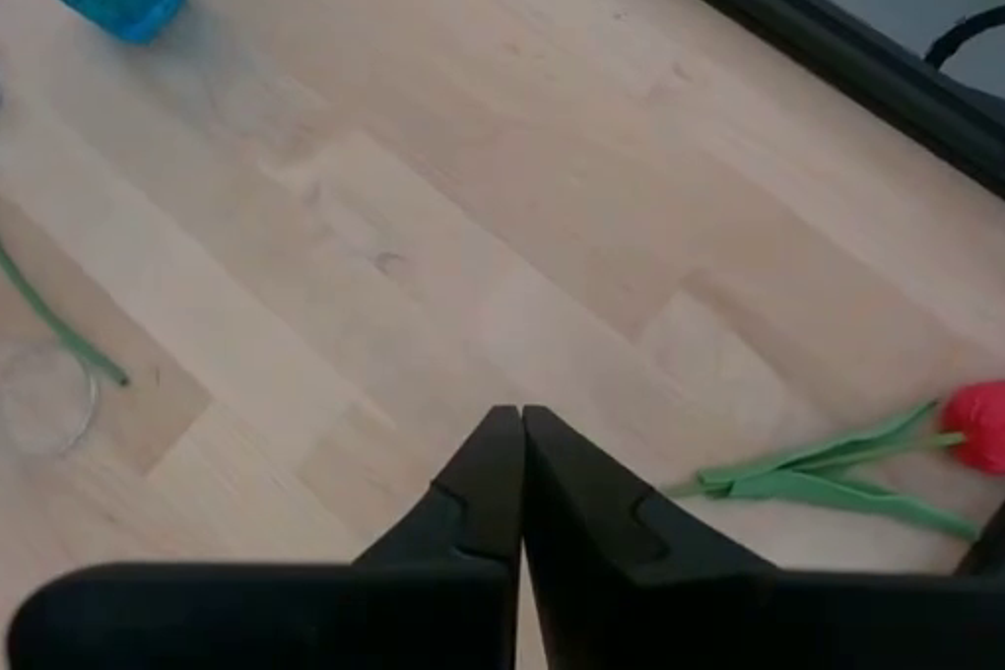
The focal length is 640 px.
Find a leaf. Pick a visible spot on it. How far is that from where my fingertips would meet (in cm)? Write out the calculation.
Where the fingertips would meet: pixel (525, 428), depth ≈ 10.9 cm
Leaf: pixel (840, 493), depth ≈ 26.6 cm
Ahead = object depth - fingertip depth = 26.6 - 10.9 = 15.7 cm
Right of the fingertips ≈ 14.8 cm
Down from the fingertips ≈ 5.5 cm
Distance = √(ahead² + right² + down²) = √(15.7² + 14.8² + 5.5²) = 22.3 cm
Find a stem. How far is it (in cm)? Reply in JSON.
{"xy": [64, 332], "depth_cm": 30.2}
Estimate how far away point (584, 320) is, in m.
0.29
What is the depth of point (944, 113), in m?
0.28
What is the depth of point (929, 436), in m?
0.27
